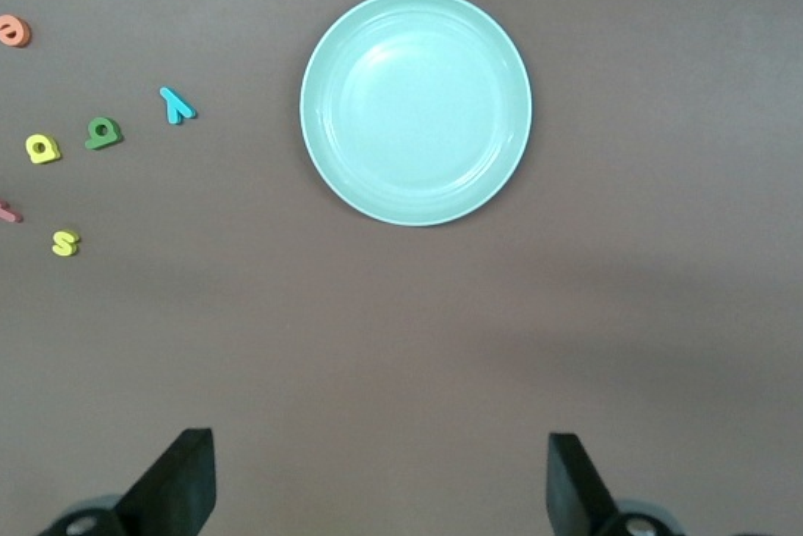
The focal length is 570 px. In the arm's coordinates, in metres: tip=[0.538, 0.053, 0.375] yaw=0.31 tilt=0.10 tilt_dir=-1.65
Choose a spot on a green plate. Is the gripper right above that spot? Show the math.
Green plate: at (416, 106)
Where the gripper would land: (421, 224)
Error right in the picture ≈ -0.004 m
Error up in the picture ≈ 0.104 m
Picture right, in the arm's axes = (cos(yaw), sin(yaw)) = (cos(0.31), sin(0.31)) = (0.952, 0.305)
Picture up, in the arm's axes = (-sin(yaw), cos(yaw)) = (-0.305, 0.952)
Move = error right × picture right + error up × picture up = -0.004 × (0.952, 0.305) + 0.104 × (-0.305, 0.952) = (-0.036, 0.098) m
Target = tip + move = (0.538, 0.053) + (-0.036, 0.098) = (0.502, 0.151) m
Length of the move = √((-0.036)² + 0.098²) = 0.104 m
Lined up (within 0.02 m)? 0.104 ≥ 0.02, so no
